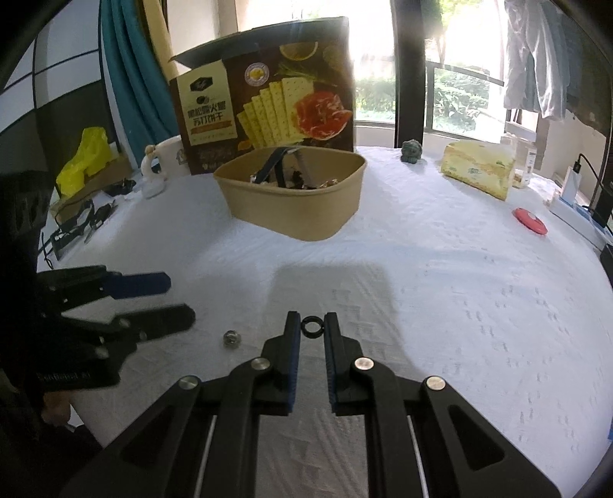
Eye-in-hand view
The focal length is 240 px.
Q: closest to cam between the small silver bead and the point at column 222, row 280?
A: the small silver bead
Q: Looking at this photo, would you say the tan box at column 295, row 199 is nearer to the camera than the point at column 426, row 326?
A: no
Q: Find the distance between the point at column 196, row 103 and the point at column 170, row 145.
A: 0.115 m
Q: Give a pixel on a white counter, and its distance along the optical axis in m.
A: column 460, row 291, 0.158 m
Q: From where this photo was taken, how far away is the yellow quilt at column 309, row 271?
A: no yellow quilt visible
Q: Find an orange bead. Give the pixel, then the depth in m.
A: can't see any orange bead
